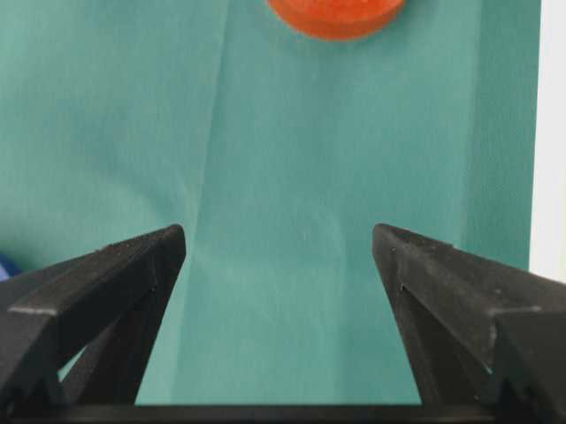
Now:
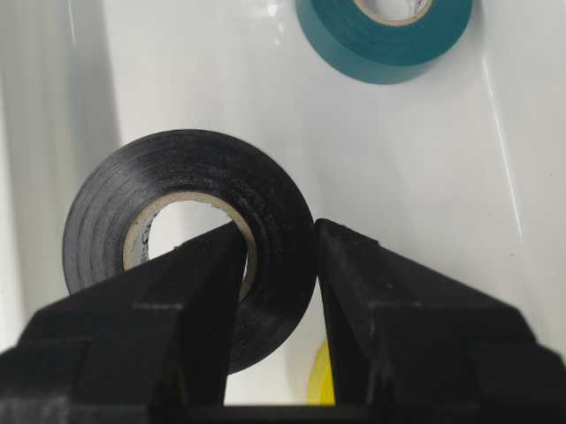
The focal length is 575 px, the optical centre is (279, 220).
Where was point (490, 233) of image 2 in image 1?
out of view
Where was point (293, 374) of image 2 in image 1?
out of view
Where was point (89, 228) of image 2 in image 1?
out of view
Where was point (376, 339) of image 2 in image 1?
on the gripper
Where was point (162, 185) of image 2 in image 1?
out of view
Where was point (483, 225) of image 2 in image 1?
out of view
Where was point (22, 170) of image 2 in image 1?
out of view
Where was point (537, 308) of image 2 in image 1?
out of view
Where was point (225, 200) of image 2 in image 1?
out of view
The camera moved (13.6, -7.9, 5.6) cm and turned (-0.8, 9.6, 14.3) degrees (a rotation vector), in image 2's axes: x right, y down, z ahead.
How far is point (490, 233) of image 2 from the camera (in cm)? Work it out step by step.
In image 1: out of view, so can't triangulate
Depth ≈ 24.6 cm
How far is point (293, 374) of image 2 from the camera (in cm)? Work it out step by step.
In image 1: out of view, so can't triangulate
Depth ≈ 22.4 cm
